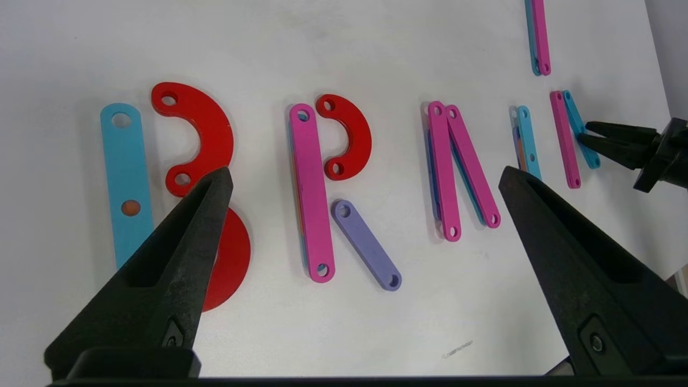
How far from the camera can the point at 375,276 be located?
27.8 centimetres

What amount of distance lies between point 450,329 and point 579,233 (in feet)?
0.831

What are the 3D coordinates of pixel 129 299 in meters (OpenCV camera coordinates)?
(-0.043, 0.022, 0.070)

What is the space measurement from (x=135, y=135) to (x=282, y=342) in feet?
0.535

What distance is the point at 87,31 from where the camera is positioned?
205 mm

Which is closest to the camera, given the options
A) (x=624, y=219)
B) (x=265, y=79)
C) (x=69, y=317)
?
(x=69, y=317)

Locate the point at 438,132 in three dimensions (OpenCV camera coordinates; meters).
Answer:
(0.091, -0.055, 0.324)

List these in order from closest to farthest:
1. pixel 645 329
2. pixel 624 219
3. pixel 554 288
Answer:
pixel 645 329, pixel 554 288, pixel 624 219

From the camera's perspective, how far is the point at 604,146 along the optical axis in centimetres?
44.4

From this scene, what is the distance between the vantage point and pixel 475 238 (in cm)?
34.5

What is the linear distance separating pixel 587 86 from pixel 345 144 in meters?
0.421

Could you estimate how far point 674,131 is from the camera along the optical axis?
398mm

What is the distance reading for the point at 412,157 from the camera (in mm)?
317

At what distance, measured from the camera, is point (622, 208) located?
497 mm

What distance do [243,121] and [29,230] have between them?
13.5 centimetres

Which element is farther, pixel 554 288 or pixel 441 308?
pixel 441 308

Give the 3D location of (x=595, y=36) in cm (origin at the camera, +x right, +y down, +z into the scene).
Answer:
(38.9, -23.5, 52.4)

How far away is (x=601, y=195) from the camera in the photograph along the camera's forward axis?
0.476 metres

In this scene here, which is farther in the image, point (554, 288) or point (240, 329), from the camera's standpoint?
point (240, 329)

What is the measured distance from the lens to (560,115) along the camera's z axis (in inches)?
17.24

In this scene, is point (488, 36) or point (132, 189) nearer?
point (132, 189)

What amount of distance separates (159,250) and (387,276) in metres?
0.218

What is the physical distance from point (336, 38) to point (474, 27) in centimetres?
18.6
